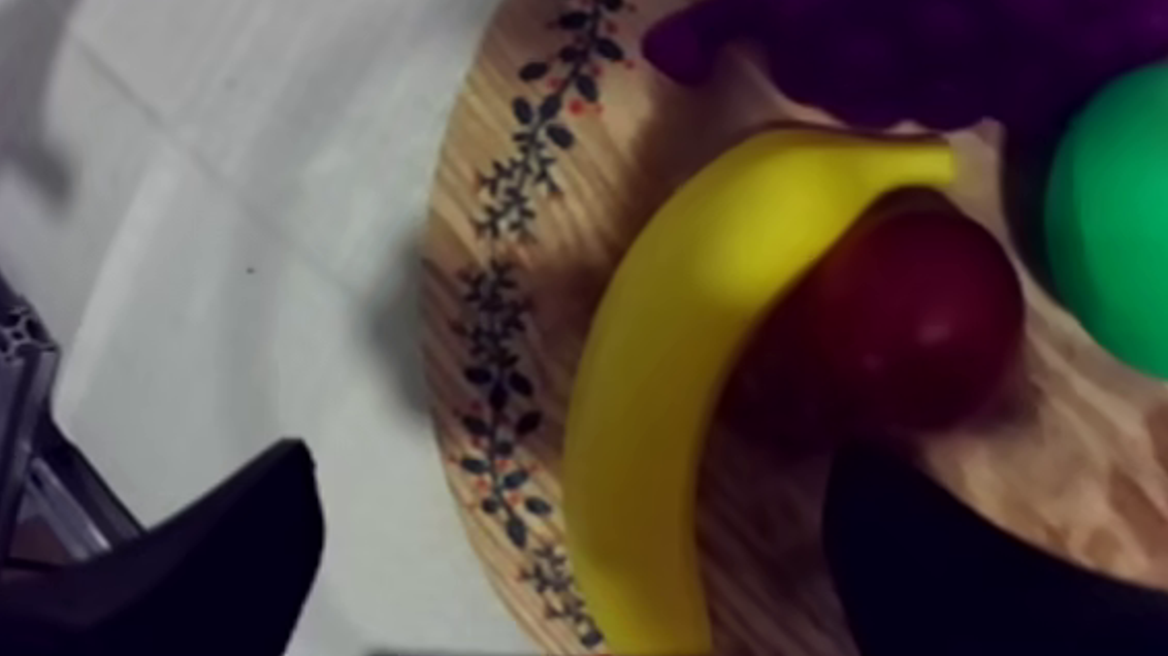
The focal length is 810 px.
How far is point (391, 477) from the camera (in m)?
0.229
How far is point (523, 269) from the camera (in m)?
0.200
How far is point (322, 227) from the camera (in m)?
0.222
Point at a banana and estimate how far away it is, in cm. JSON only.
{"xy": [748, 225], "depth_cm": 16.3}
